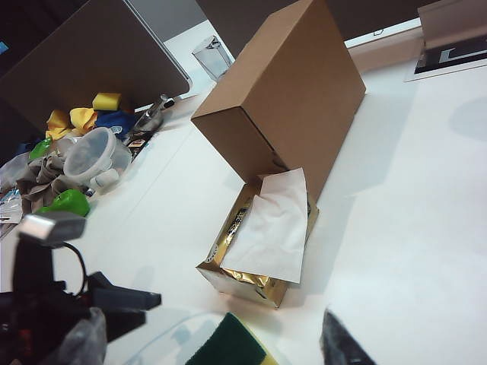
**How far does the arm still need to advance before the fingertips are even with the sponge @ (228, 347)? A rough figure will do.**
Approx. 0.15 m.

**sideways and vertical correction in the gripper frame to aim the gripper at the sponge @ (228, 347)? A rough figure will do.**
Left: 0.01 m and down: 0.24 m.

